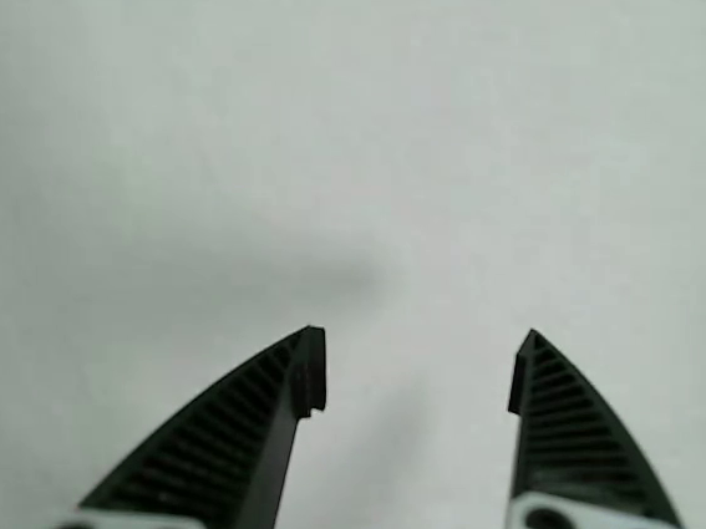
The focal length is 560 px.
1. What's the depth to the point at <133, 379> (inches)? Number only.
7.2
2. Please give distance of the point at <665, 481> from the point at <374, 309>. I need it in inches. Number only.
4.0
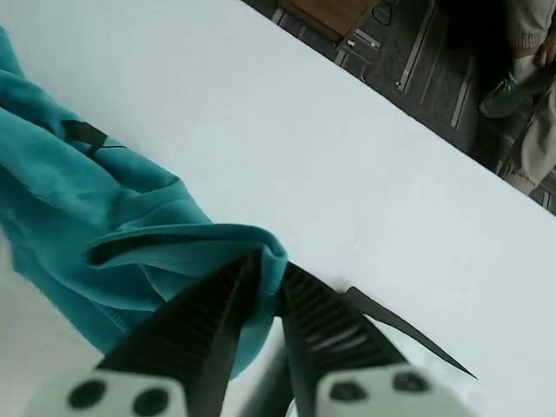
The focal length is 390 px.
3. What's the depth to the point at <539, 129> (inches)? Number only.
44.6
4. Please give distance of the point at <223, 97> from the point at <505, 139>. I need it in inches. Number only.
56.9
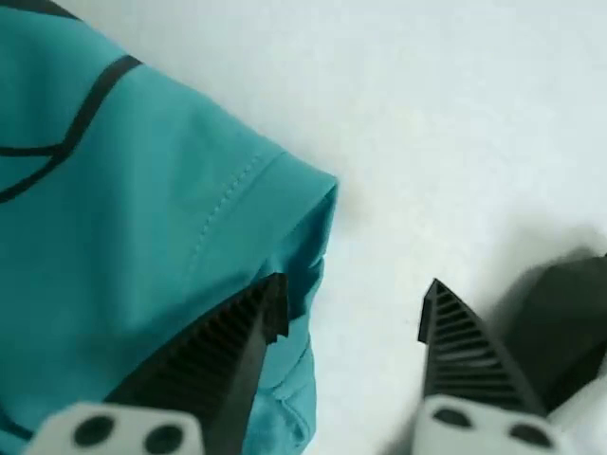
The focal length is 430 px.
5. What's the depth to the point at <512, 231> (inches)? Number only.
6.6
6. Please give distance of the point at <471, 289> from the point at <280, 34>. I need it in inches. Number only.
4.6
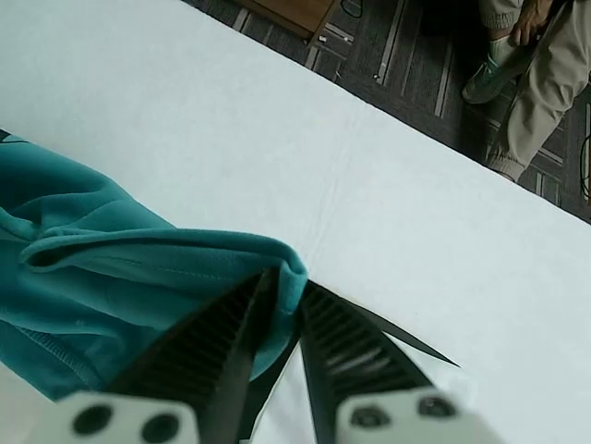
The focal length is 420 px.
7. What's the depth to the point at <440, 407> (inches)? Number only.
3.0
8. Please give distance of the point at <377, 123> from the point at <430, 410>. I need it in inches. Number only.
13.4
